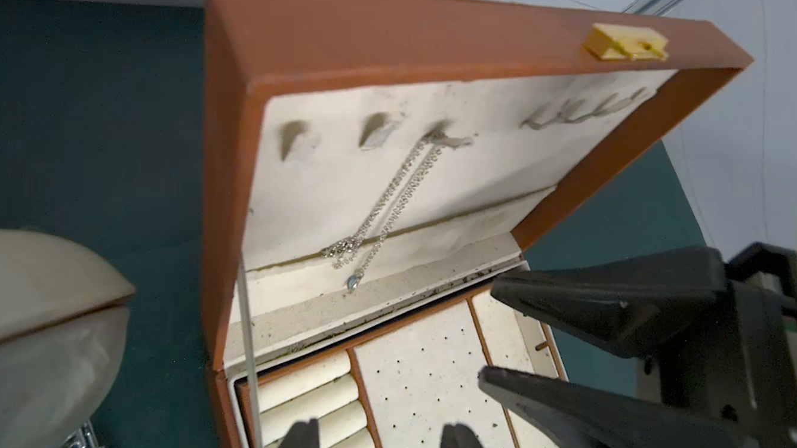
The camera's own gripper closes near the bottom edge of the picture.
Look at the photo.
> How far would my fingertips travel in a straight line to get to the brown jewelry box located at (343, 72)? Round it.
0.08 m in a straight line.
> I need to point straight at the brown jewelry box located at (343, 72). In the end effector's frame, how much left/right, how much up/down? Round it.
The gripper should go 0.01 m left and 0.08 m up.
